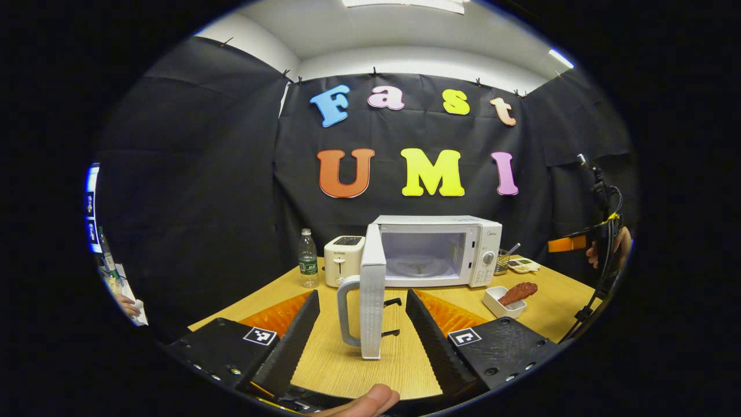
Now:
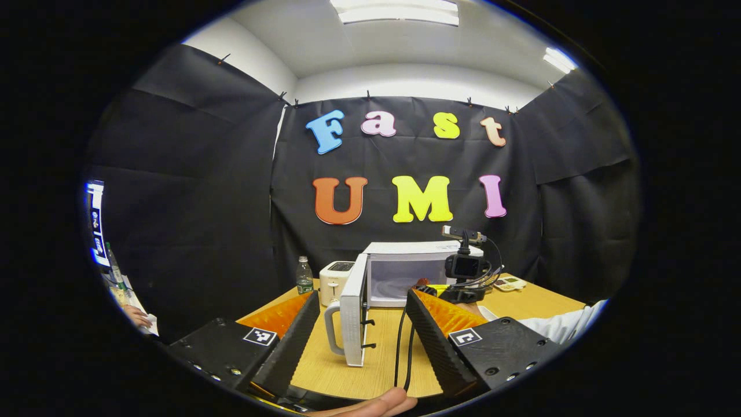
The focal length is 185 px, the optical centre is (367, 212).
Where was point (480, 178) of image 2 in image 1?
[492, 155]
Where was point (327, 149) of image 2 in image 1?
[332, 122]
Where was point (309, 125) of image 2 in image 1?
[313, 99]
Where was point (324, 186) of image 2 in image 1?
[329, 158]
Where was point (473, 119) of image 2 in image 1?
[483, 98]
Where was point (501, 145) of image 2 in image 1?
[512, 125]
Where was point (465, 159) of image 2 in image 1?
[476, 135]
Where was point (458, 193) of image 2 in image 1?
[469, 168]
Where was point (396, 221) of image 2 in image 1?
[405, 194]
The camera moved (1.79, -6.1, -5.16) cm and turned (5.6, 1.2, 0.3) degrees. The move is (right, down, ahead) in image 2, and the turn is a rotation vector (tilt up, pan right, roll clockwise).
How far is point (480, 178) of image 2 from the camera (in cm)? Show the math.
Same point in image 1: (492, 155)
Lens distortion: too large to triangulate
Depth by eye: about 93.3 cm
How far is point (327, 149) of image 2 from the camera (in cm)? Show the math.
Same point in image 1: (332, 122)
Lens distortion: too large to triangulate
Depth by eye: about 102.4 cm
